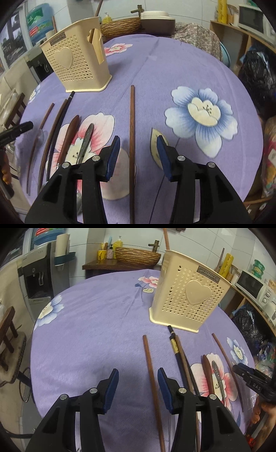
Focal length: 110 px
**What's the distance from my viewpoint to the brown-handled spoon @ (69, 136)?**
0.144 m

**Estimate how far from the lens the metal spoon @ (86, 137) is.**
0.148 m

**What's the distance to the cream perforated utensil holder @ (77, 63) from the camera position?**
0.167 m

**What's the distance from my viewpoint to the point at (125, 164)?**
0.121 m

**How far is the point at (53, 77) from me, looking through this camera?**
0.338 m

